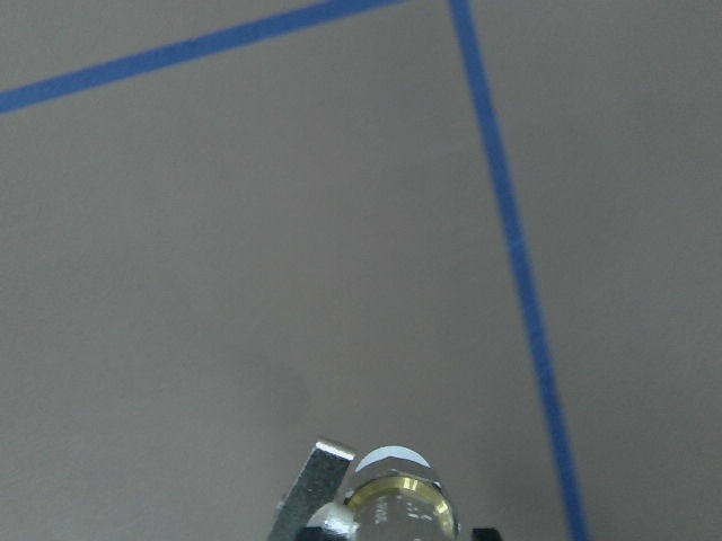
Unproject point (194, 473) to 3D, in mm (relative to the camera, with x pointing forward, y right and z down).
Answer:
(282, -90, 109)

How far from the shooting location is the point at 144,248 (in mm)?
272

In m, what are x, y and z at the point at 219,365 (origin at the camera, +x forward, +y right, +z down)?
(0.278, -0.075, 0.050)

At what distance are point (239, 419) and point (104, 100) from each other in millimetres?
179

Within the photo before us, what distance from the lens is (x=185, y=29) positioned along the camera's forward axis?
0.866 ft

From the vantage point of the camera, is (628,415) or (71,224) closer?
(71,224)

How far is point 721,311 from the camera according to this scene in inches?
11.35

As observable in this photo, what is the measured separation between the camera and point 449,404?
0.285m

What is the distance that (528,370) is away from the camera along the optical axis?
0.938 feet

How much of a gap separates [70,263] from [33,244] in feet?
0.069

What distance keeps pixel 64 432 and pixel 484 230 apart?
0.813 feet

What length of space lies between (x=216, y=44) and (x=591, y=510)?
1.059 ft

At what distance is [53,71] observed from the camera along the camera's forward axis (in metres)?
0.263

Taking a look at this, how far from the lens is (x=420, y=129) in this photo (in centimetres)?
27.3

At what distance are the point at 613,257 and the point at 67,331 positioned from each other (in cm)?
29.3

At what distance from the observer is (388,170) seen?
0.900 ft

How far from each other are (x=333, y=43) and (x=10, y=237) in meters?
0.193

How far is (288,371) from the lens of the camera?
280mm

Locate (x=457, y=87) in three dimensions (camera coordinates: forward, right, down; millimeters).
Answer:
(273, 50, -97)

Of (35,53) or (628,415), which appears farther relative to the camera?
(628,415)
